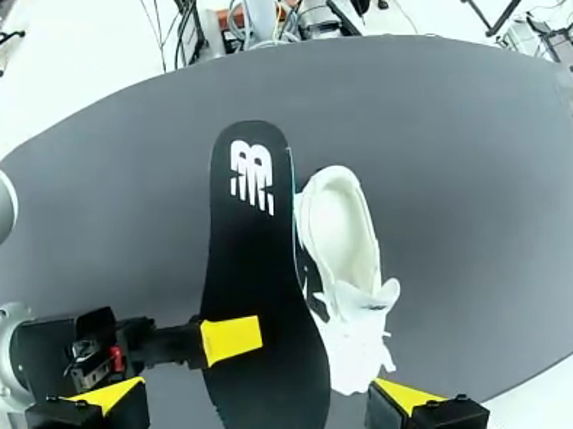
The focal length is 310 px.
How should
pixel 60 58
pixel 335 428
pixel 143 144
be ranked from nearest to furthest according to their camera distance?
pixel 335 428
pixel 143 144
pixel 60 58

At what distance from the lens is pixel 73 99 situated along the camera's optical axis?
1377 millimetres

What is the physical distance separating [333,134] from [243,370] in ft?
1.21

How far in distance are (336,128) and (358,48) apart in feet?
0.59

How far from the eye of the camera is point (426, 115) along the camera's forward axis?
1.529 ft

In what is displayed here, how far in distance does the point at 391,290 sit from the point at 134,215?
0.39 meters

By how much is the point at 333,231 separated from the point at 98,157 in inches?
16.46

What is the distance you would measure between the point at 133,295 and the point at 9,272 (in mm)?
332

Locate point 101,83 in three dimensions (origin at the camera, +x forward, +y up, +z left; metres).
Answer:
(1.384, 0.784, 0.992)

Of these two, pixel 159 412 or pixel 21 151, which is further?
pixel 21 151

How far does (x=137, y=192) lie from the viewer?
1.481ft

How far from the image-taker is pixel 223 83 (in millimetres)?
481

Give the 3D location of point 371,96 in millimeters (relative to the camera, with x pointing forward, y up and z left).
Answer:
(472, 198, -141)

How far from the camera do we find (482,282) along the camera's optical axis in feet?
1.37

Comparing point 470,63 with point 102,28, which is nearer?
point 470,63

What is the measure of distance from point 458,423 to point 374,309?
0.743 ft

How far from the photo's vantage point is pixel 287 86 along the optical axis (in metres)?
0.48

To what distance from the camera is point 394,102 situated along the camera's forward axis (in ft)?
1.54

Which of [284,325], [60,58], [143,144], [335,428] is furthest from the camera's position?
[60,58]

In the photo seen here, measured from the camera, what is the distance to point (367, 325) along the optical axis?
0.30 m

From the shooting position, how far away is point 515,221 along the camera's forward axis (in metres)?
0.43

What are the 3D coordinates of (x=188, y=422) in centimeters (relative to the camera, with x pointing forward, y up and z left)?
(38.6, -32.4, 15.2)

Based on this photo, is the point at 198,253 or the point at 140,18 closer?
the point at 198,253
